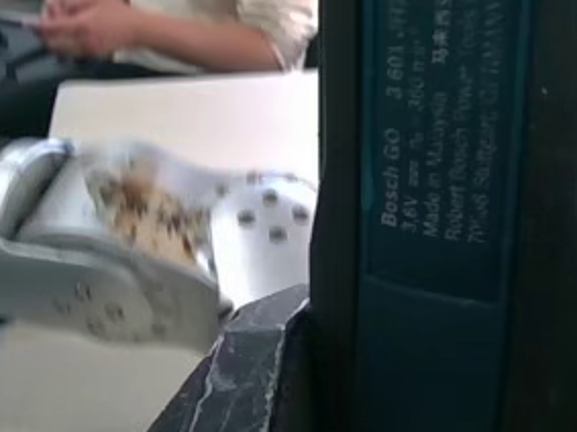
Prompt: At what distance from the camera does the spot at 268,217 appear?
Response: about 26.2 cm

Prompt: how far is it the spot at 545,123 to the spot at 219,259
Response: about 19.9 cm

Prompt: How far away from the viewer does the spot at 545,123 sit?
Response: about 6.1 cm

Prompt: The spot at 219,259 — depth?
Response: about 25.5 cm

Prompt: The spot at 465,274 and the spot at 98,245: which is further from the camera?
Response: the spot at 98,245

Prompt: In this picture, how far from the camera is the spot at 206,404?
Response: about 7.1 cm

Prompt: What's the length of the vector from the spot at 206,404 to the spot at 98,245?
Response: about 19.4 cm

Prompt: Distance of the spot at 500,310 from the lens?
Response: about 6.7 cm

